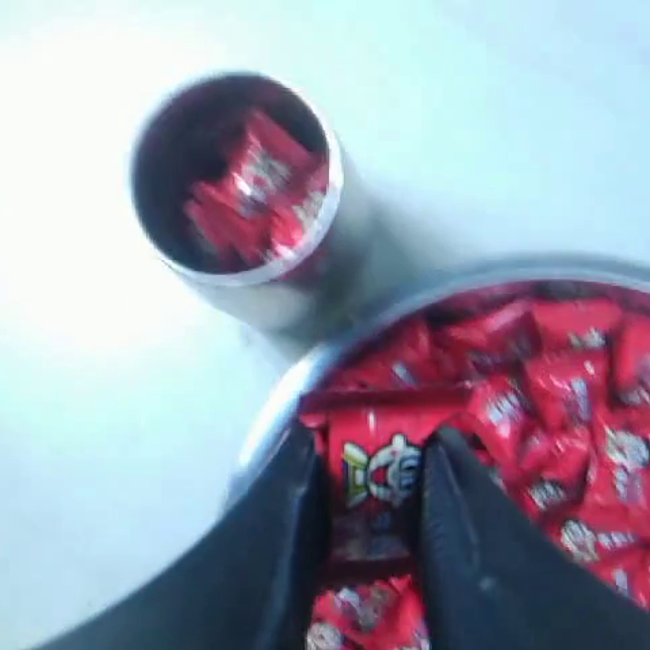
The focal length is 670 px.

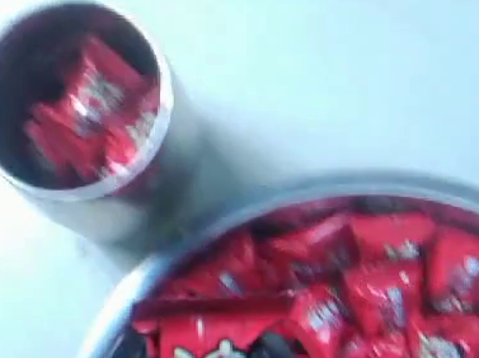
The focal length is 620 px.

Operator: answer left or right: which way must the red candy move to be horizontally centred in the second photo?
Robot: Left
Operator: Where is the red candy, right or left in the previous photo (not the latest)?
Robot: Right
